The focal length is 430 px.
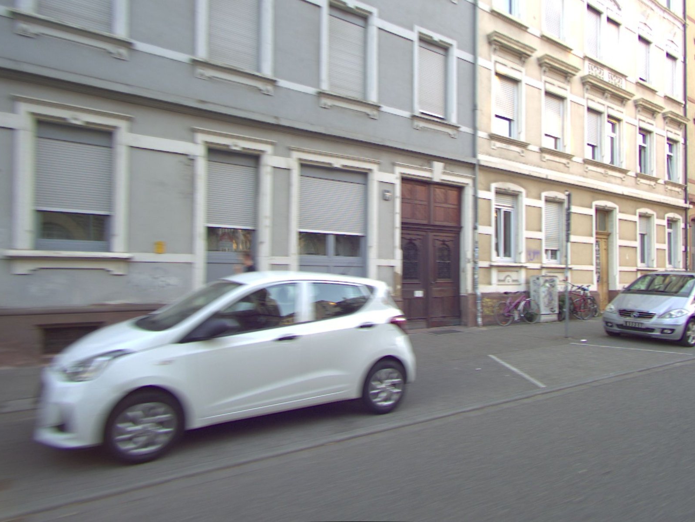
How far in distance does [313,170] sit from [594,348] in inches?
270

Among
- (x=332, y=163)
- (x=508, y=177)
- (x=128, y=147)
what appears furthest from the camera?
(x=508, y=177)

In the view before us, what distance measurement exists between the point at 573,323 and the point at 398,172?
21.4 feet

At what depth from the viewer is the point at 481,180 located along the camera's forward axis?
1212cm

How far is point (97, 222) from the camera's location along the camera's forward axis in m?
7.81

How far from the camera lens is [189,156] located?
26.4 feet

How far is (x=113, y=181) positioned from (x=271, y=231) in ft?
9.50

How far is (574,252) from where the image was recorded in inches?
568

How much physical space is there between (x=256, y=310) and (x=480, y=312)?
810cm

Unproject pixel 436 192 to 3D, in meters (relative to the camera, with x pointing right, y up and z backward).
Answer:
(2.39, 1.77, -11.43)

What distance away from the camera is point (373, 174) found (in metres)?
10.1

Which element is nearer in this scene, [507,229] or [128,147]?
[128,147]

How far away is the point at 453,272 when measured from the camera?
1184 cm

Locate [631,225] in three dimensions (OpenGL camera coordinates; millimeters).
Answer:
(11218, 1318, -16505)

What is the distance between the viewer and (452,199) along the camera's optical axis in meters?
11.8

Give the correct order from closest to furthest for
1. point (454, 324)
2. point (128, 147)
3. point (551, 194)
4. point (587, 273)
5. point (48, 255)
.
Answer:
point (48, 255) → point (128, 147) → point (454, 324) → point (551, 194) → point (587, 273)

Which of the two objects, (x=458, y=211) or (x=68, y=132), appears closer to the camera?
(x=68, y=132)

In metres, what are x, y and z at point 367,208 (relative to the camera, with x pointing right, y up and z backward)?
(0.48, 1.18, -10.08)

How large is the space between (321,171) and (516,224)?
6691mm

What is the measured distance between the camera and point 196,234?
8111mm

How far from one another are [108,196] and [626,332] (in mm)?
11557

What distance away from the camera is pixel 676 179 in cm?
1848

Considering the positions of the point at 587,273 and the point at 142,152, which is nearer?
the point at 142,152
